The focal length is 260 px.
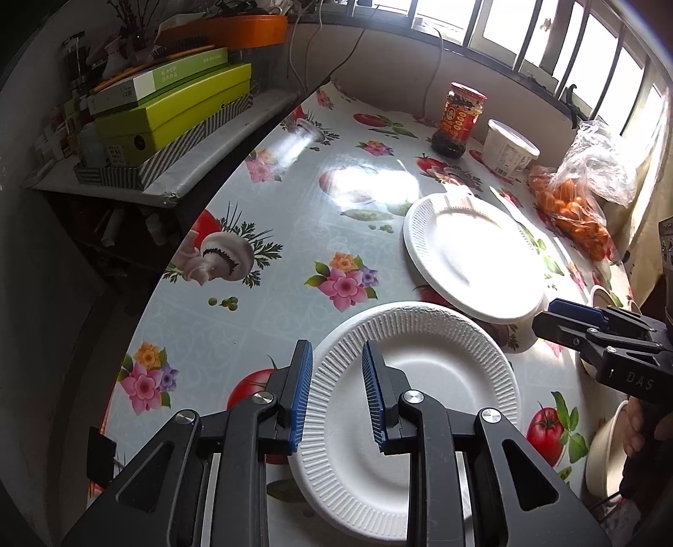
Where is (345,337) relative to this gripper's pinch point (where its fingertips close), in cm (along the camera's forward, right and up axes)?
(3.1, 0.7, -0.1)

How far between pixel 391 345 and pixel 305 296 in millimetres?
77

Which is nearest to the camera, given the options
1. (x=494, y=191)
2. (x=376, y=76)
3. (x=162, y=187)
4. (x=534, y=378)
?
(x=534, y=378)

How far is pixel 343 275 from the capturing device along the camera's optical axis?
0.717ft

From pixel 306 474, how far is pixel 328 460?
0.057 feet

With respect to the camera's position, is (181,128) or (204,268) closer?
(204,268)

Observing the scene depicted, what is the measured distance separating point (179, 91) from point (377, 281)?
0.364m

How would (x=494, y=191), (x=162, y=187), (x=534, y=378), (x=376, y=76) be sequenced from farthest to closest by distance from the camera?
1. (x=376, y=76)
2. (x=494, y=191)
3. (x=162, y=187)
4. (x=534, y=378)

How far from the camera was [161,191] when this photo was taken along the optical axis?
0.261 meters

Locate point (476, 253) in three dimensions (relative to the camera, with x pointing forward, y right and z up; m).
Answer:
(0.252, 0.156, 0.031)

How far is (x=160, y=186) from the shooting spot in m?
0.267

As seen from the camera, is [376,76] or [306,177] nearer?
[306,177]

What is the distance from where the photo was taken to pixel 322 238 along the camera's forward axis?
238 mm

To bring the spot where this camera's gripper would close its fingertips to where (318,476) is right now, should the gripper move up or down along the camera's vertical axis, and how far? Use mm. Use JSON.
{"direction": "down", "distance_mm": 78}

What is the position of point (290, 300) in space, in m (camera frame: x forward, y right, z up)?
(0.200, -0.034, -0.015)

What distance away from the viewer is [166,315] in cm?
17.4

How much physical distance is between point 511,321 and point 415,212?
0.150m

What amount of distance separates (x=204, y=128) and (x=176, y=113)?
78 millimetres

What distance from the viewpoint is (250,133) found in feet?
1.284

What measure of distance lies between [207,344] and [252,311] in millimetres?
43

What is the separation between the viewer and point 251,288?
201 millimetres

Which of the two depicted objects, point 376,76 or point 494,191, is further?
point 376,76

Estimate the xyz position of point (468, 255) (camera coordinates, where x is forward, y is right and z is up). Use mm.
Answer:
(249, 144, 28)

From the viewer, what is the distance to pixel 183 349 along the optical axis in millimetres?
164

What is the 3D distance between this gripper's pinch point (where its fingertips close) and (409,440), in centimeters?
7.1

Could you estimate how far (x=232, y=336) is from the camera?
177mm

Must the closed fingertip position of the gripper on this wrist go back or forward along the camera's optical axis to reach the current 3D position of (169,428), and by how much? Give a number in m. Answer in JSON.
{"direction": "back", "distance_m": 0.073}
